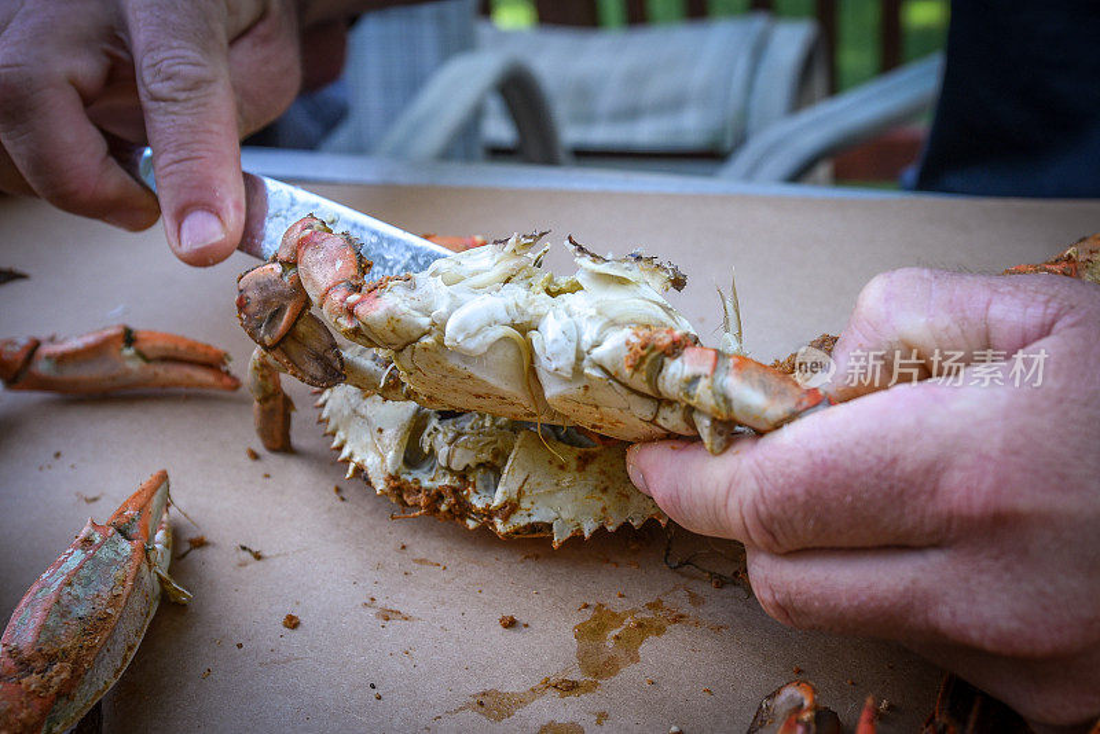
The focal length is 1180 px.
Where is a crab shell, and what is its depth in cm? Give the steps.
Location: (484, 468)
Opposite edges: (322, 421), (666, 517)
Span in the image = sqrt((666 - 322)**2 + (517 - 421)**2) = 357 px
True span ~ 9.6 cm
Distance = focal length * true span / span in the image = 1180 * 9.6 / 357 = 31.7 cm
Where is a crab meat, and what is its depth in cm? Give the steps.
Location: (519, 337)
Opposite edges: (242, 287), (824, 399)
Span in the image = sqrt((824 - 242)**2 + (399 - 287)**2) = 593 px
True span ~ 13.7 cm
Distance = focal length * true span / span in the image = 1180 * 13.7 / 593 = 27.3 cm
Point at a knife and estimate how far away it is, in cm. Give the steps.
Location: (301, 202)
Opposite edges: (120, 161), (447, 254)
Span in the image = sqrt((447 - 120)**2 + (254 - 161)**2) = 340 px
True span ~ 9.9 cm
Distance = focal length * true span / span in the image = 1180 * 9.9 / 340 = 34.4 cm
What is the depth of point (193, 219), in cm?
34.1
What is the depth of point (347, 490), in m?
0.350
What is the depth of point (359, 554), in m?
0.325
